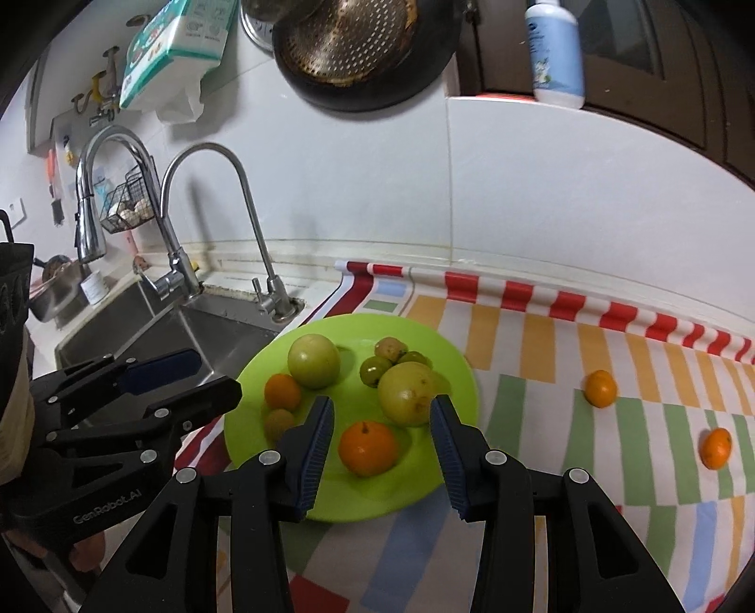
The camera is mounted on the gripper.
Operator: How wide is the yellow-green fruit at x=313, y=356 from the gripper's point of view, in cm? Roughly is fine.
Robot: 5 cm
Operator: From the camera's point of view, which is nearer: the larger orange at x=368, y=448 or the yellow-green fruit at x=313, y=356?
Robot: the larger orange
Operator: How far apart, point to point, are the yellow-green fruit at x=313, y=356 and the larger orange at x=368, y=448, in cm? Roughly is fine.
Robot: 10 cm
